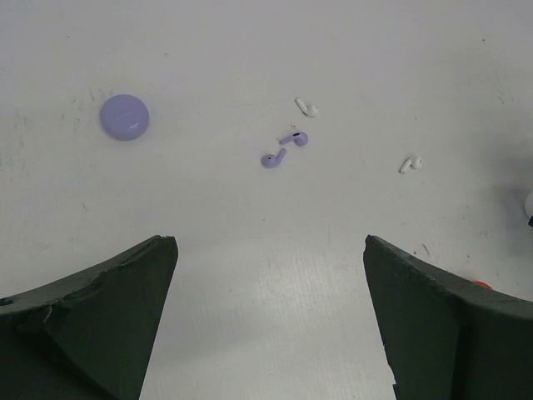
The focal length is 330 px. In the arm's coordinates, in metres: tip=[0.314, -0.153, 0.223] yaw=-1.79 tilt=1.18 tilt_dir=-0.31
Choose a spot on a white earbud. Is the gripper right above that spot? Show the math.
White earbud: at (415, 162)
Where the gripper would land: (229, 276)
Gap right in the image ≈ 0.225 m
Gap up in the image ≈ 0.144 m
Image right, in the arm's axes = (cos(yaw), sin(yaw)) = (cos(-1.79), sin(-1.79)) = (-0.217, -0.976)
Image up, in the arm's axes = (-sin(yaw), cos(yaw)) = (0.976, -0.217)
Move = gap right * image right + gap up * image up = 0.225 * (-0.217, -0.976) + 0.144 * (0.976, -0.217) = (0.092, -0.251) m
New position = tip + move = (0.314, -0.153) + (0.092, -0.251) = (0.406, -0.404) m
Distance to move = sqrt(0.092^2 + (-0.251)^2) = 0.267 m
Lined up (within 0.02 m)? 0.267 >= 0.02, so no
